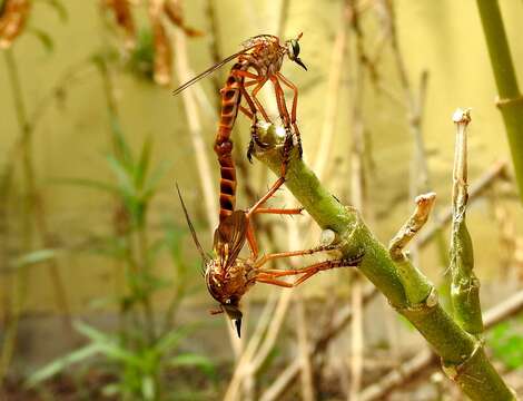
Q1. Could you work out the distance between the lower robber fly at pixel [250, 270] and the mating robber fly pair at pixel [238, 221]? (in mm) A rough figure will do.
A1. about 7 mm

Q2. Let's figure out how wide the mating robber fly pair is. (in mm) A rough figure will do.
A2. about 27 mm

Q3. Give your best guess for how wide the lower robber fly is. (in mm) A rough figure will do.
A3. about 22 mm

